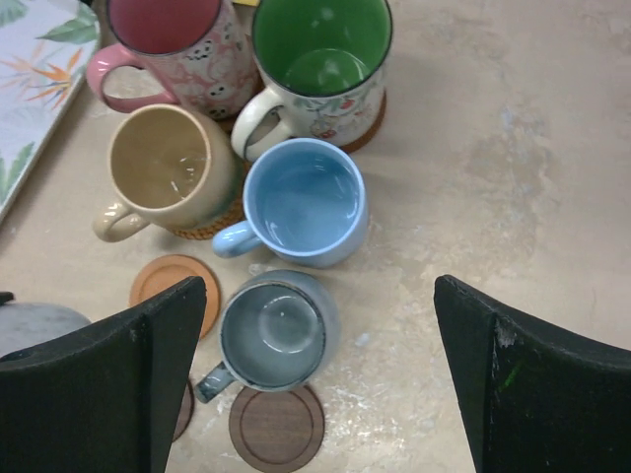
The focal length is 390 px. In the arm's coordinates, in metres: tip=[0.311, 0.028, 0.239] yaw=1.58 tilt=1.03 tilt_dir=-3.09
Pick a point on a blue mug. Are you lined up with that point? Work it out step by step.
Blue mug: at (306, 202)
Going straight down, the gripper lands at: (337, 289)
Error right in the image ≈ -0.029 m
Error up in the image ≈ 0.081 m
Image right, in the arm's axes = (cos(yaw), sin(yaw)) = (cos(1.58), sin(1.58)) = (-0.009, 1.000)
Image up, in the arm's axes = (-sin(yaw), cos(yaw)) = (-1.000, -0.009)
Move = error right × image right + error up × image up = -0.029 × (-0.009, 1.000) + 0.081 × (-1.000, -0.009) = (-0.081, -0.030) m
Goal = tip + move = (0.311, 0.028) + (-0.081, -0.030) = (0.230, -0.002) m
Length of the move = √((-0.081)² + (-0.030)²) = 0.086 m
Lined up (within 0.02 m)? 0.086 ≥ 0.02, so no
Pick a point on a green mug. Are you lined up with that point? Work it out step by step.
Green mug: at (320, 49)
Going straight down, the gripper lands at: (337, 289)
Error right in the image ≈ -0.013 m
Error up in the image ≈ 0.223 m
Image right, in the arm's axes = (cos(yaw), sin(yaw)) = (cos(1.58), sin(1.58)) = (-0.009, 1.000)
Image up, in the arm's axes = (-sin(yaw), cos(yaw)) = (-1.000, -0.009)
Move = error right × image right + error up × image up = -0.013 × (-0.009, 1.000) + 0.223 × (-1.000, -0.009) = (-0.223, -0.015) m
Goal = tip + move = (0.311, 0.028) + (-0.223, -0.015) = (0.088, 0.013) m
Length of the move = √((-0.223)² + (-0.015)²) = 0.224 m
Lined up (within 0.02 m)? 0.224 ≥ 0.02, so no
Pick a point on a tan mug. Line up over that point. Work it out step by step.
Tan mug: at (175, 171)
Going straight down, the gripper lands at: (337, 289)
Error right in the image ≈ -0.152 m
Error up in the image ≈ 0.109 m
Image right, in the arm's axes = (cos(yaw), sin(yaw)) = (cos(1.58), sin(1.58)) = (-0.009, 1.000)
Image up, in the arm's axes = (-sin(yaw), cos(yaw)) = (-1.000, -0.009)
Move = error right × image right + error up × image up = -0.152 × (-0.009, 1.000) + 0.109 × (-1.000, -0.009) = (-0.108, -0.153) m
Goal = tip + move = (0.311, 0.028) + (-0.108, -0.153) = (0.203, -0.125) m
Length of the move = √((-0.108)² + (-0.153)²) = 0.187 m
Lined up to begin with (within 0.02 m)? 0.187 ≥ 0.02, so no
